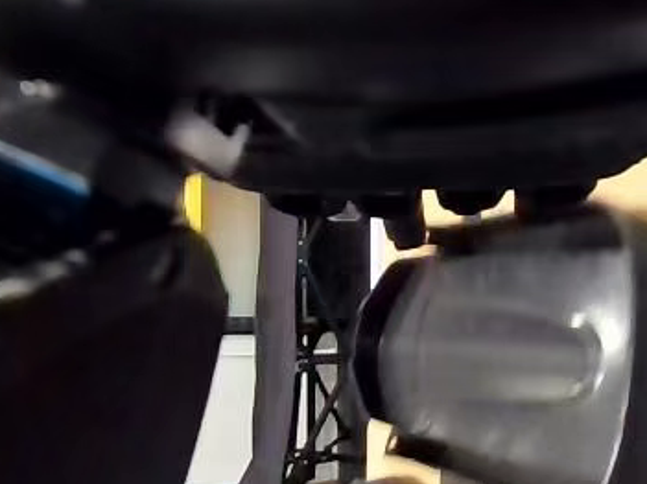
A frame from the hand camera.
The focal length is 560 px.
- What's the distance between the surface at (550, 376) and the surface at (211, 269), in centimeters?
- My estimate is 13.3cm.
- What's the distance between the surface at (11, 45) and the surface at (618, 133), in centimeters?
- My estimate is 6.2cm.
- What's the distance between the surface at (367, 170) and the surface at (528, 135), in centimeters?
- My estimate is 1.9cm.
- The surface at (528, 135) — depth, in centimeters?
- I'd say 6.5cm.
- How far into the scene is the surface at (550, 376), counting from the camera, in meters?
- I'd estimate 0.162m.
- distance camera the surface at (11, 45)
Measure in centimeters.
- Close to 5.5cm.
